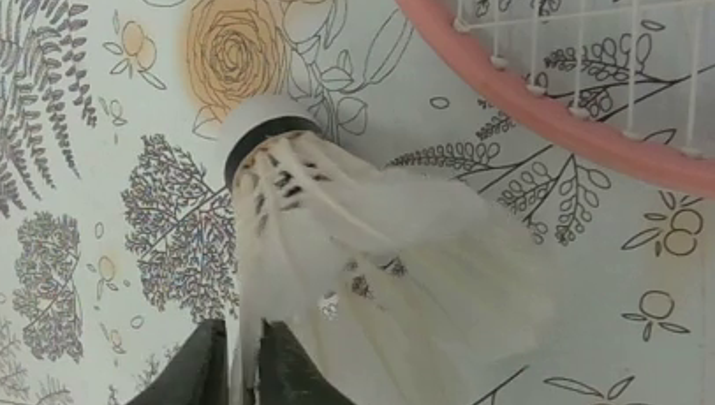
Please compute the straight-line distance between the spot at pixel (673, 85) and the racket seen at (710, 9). It comes to 1.3 cm.
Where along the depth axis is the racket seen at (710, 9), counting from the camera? Roughly 13.7 cm.
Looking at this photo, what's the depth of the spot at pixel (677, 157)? It's about 13.5 cm away.
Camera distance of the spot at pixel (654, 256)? Around 14.9 cm.
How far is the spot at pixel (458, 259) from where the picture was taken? Close to 15.7 cm.
